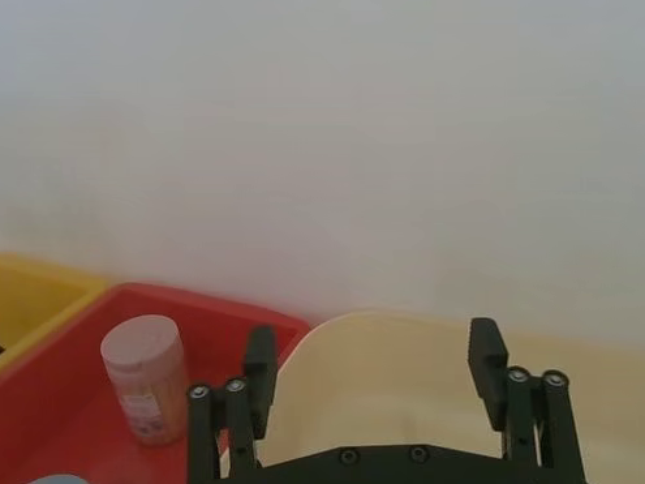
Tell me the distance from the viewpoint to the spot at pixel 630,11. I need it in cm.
22 cm.
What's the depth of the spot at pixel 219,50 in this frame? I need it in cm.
32 cm.
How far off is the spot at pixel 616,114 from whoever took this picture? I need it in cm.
25 cm.
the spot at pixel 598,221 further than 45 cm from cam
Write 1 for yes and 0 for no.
0
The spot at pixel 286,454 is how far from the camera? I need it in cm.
33 cm.
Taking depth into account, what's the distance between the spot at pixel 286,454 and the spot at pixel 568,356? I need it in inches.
8 in.
